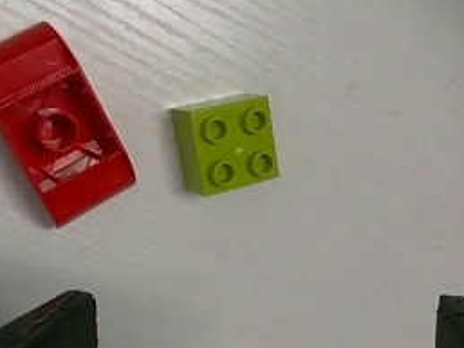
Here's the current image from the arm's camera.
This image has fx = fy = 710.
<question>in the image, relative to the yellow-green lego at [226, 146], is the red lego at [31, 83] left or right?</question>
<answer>left</answer>
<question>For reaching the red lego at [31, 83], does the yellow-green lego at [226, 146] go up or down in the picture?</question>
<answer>up</answer>
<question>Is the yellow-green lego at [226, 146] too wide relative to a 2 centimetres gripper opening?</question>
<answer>yes</answer>
